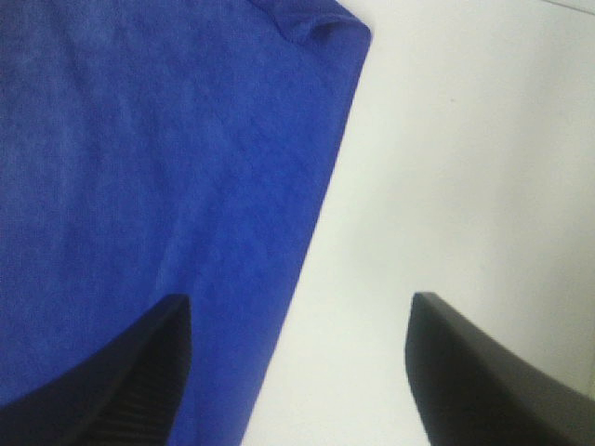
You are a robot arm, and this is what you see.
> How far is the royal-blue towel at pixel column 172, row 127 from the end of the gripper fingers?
256 mm.
